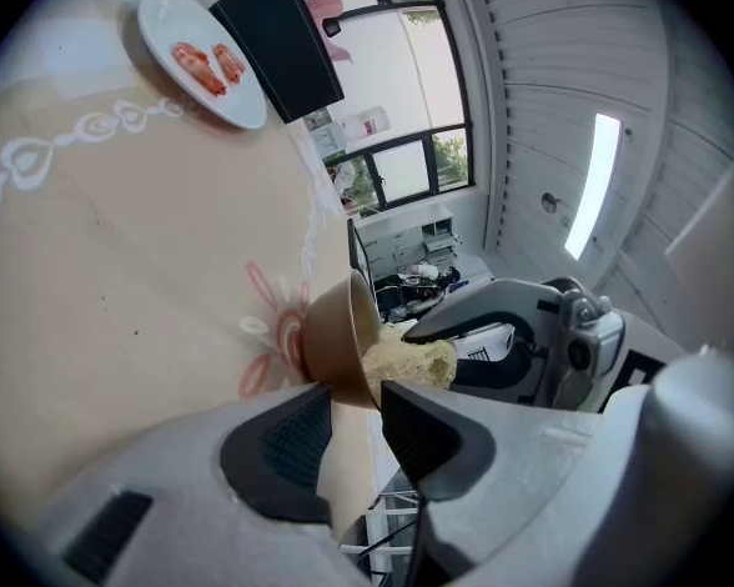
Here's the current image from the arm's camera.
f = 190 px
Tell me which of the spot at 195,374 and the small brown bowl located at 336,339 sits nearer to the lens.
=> the spot at 195,374
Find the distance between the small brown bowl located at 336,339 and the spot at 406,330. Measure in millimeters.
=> about 65 mm
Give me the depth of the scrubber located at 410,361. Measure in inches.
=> about 4.4 in
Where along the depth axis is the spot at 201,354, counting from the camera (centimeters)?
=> about 5.9 cm
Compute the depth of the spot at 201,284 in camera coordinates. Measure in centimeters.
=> about 6.6 cm
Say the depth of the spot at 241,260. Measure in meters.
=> about 0.095 m
